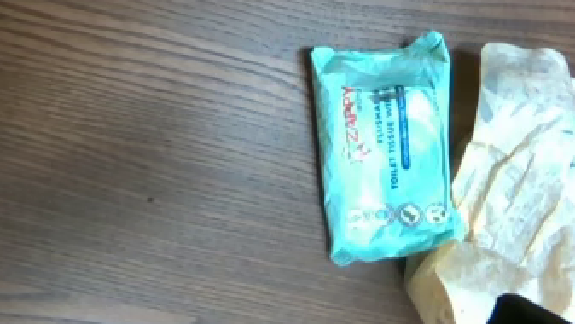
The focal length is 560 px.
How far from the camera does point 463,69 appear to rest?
1.137ft

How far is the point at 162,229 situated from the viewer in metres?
0.322

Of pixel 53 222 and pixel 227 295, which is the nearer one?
pixel 53 222

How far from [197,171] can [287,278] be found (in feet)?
0.284

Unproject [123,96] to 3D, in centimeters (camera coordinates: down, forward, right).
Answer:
(-3.7, 30.5, -9.3)

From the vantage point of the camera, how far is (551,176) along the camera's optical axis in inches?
12.63

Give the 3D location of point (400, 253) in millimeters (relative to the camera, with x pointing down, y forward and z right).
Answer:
(52, 337, 64)

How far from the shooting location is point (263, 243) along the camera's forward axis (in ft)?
1.109

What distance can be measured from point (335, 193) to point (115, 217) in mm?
128

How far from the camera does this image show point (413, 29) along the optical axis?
339 millimetres

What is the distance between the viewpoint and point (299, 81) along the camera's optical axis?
32.7 cm

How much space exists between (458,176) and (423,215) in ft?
0.098

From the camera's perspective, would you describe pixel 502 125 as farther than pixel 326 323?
No

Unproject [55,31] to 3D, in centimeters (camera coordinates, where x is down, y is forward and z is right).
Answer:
(-7.2, 29.1, -12.9)

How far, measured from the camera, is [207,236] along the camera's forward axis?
12.97 inches

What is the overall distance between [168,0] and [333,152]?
127mm

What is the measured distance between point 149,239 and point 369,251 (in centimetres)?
12.9

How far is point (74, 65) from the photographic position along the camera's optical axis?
0.971ft

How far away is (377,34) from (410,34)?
0.067 feet

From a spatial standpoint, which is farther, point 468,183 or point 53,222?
point 468,183

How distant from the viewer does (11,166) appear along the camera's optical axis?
297 mm
